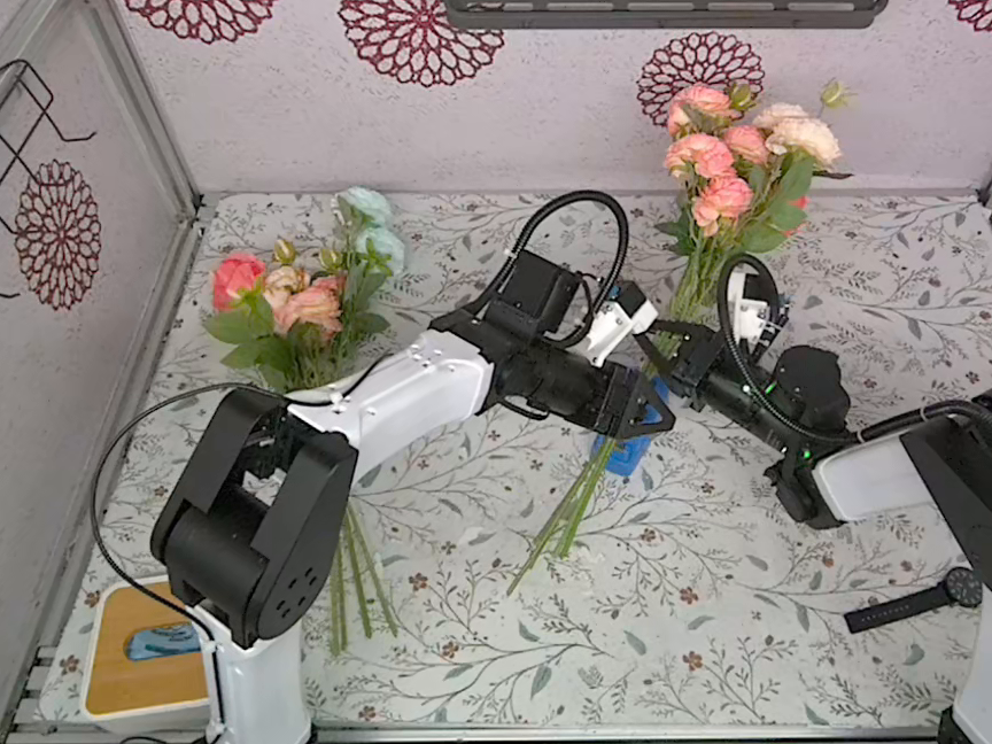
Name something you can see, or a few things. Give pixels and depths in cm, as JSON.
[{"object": "mixed pastel flower bouquet", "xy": [296, 319], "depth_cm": 100.9}]
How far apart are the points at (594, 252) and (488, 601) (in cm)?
49.2
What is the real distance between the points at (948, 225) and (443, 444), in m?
0.766
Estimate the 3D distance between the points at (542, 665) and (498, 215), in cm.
61.4
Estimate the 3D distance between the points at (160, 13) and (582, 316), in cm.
66.8
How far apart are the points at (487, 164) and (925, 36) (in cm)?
61.1
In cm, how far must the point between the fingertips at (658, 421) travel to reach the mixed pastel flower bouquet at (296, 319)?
44.5
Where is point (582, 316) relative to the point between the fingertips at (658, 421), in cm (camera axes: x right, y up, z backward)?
-7.8, 10.9, 4.9
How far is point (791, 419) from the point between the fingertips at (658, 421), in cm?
15.6
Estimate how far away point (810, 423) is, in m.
0.748
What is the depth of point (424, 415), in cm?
61.4
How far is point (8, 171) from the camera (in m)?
0.814
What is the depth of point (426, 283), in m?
1.147
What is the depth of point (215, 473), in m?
0.511
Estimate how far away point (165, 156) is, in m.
1.191
